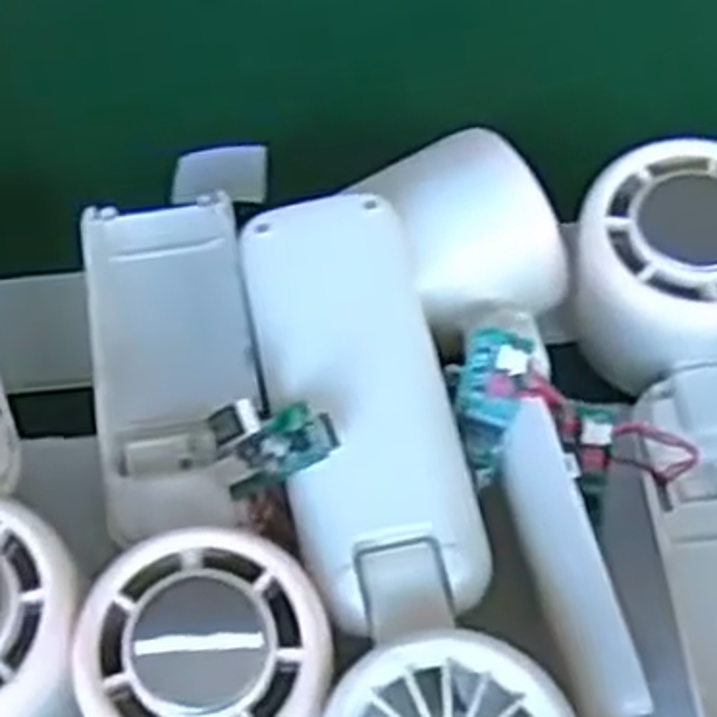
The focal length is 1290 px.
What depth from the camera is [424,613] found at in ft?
0.980

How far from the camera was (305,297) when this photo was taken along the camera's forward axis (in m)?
0.315

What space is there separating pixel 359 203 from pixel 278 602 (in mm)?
103

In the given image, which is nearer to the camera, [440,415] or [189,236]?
[440,415]

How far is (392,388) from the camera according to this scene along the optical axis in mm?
310

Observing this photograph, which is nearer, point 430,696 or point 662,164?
point 430,696

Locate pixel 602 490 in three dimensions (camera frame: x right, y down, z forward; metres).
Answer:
(0.061, 0.033, 0.336)

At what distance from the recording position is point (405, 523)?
0.302 meters

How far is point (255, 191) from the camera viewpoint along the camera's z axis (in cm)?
42.1

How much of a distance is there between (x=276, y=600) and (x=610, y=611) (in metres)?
0.073

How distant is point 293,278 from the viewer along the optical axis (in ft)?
1.042

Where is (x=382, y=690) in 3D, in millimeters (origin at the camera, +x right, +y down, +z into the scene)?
(5, 69, 277)

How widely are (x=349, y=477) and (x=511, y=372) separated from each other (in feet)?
0.154

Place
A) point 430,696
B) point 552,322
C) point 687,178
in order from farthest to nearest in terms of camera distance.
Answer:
point 552,322 > point 687,178 > point 430,696

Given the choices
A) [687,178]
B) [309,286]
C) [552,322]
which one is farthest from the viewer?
[552,322]

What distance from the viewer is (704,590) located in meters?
0.356

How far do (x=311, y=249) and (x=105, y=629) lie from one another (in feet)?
0.334

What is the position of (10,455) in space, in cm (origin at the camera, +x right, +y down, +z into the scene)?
(-9.1, 2.6, 33.3)

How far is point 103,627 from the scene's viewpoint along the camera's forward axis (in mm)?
287

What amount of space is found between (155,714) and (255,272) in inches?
4.36

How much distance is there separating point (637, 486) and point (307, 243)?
0.103m

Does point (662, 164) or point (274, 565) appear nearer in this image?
point (274, 565)

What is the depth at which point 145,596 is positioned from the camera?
11.47 inches
